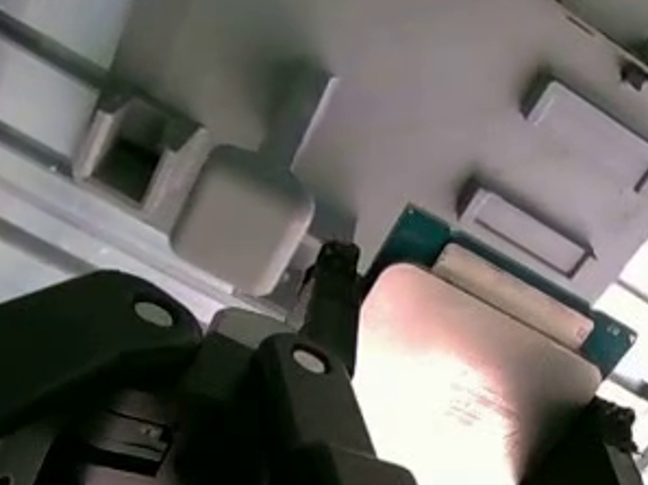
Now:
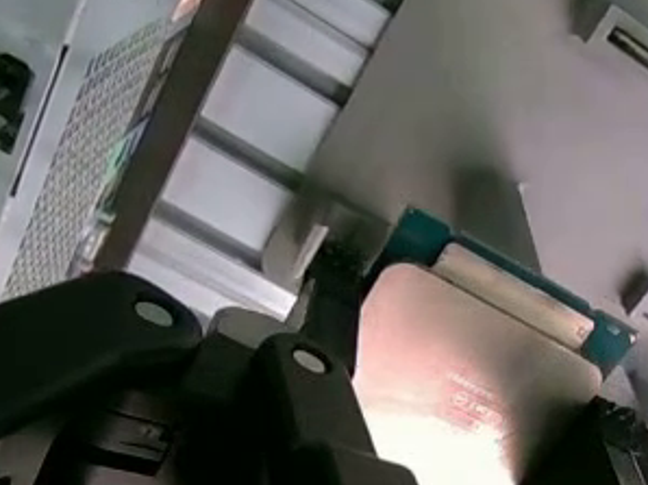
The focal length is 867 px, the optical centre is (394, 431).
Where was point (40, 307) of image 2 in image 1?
on the gripper
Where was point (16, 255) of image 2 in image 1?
out of view
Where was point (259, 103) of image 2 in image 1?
out of view
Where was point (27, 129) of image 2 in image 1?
out of view
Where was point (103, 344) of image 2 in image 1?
on the gripper
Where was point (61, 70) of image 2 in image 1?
out of view
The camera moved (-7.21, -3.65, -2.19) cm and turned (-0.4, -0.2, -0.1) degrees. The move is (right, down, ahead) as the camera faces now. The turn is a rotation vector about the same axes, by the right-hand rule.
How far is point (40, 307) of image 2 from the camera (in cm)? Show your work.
In image 1: it moves with the camera, so can't triangulate
Depth by eye ≈ 9.7 cm
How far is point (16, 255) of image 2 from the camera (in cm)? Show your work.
In image 1: out of view, so can't triangulate
Depth by eye ≈ 22.1 cm
